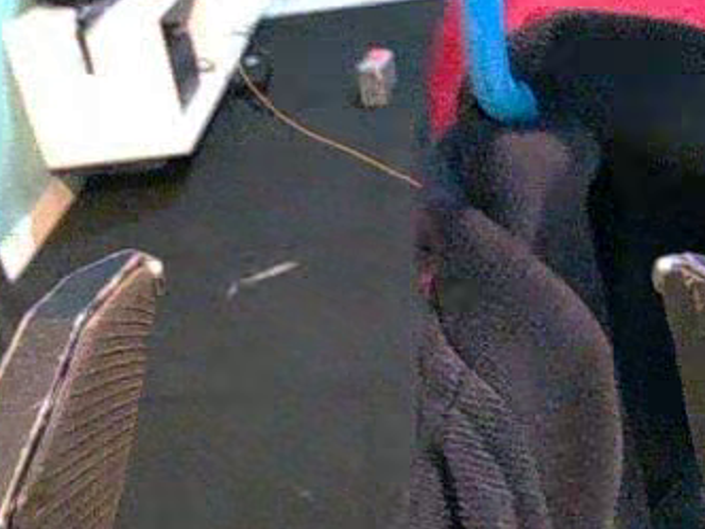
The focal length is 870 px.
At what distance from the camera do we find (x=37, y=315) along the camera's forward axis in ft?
0.303

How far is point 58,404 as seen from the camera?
7.9 centimetres

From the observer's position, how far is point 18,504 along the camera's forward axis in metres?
0.071

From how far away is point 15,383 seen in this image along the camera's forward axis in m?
0.081

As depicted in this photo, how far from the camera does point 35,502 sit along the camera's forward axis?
0.073 meters

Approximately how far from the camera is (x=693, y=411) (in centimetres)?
10.3
